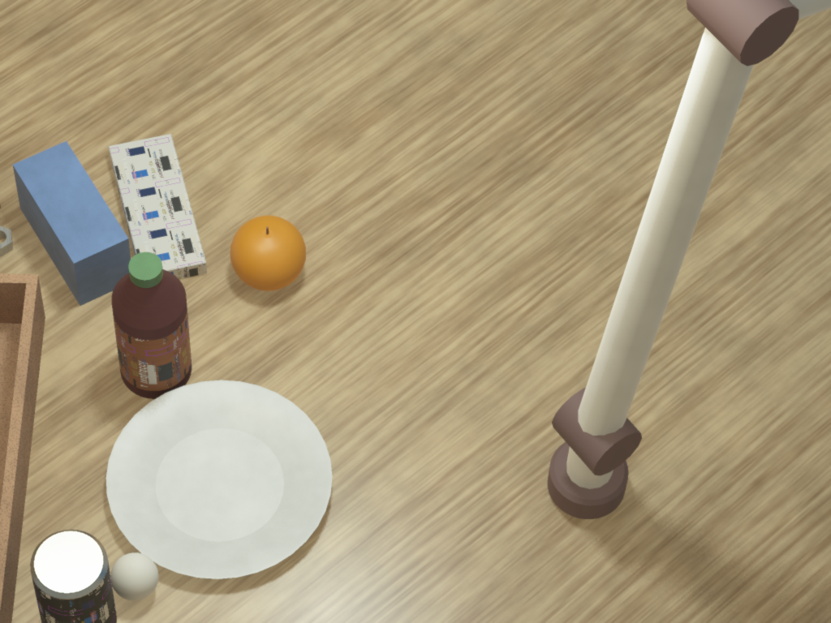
| the ball near <134, 577> z distance from camera | 2.23 metres |
| farther from lens, the can near <72, 579> or the point at <639, 136> | The point at <639, 136> |
| distance camera to the bottle near <152, 328> | 2.27 metres |
| the box near <157, 204> depth from viewpoint | 2.46 metres |
